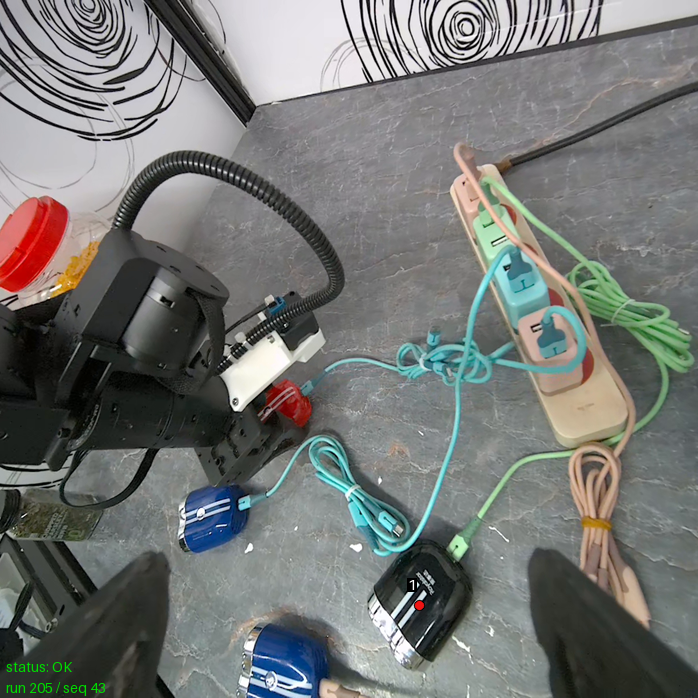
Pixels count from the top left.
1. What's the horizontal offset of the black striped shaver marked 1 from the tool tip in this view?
right 47 mm
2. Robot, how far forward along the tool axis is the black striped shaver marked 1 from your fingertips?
101 mm
